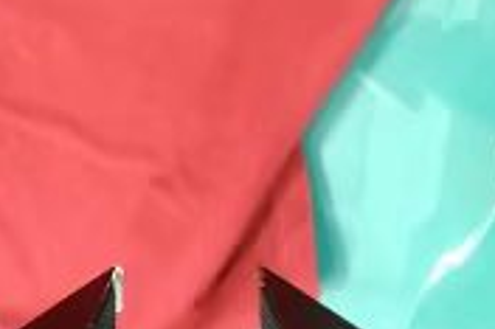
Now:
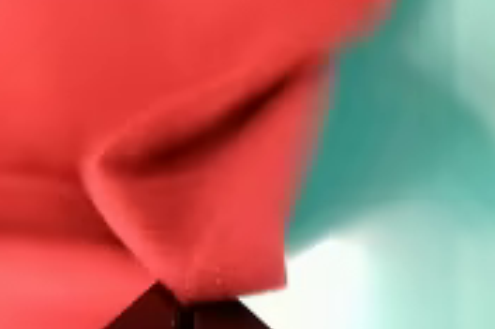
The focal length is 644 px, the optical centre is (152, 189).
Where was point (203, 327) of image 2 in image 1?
on the gripper
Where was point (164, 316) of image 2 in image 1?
on the gripper
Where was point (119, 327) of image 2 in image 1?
on the gripper
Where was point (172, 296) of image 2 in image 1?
on the gripper
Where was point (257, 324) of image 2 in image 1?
on the gripper
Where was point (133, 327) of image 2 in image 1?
on the gripper
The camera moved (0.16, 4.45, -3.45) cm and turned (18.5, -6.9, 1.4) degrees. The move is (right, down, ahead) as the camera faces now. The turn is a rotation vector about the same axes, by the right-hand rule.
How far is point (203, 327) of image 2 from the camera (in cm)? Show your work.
Same point in image 1: it moves with the camera, so can't triangulate
Estimated depth ≈ 12.9 cm
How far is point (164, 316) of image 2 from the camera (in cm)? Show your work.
Same point in image 1: it moves with the camera, so can't triangulate
Estimated depth ≈ 13.4 cm
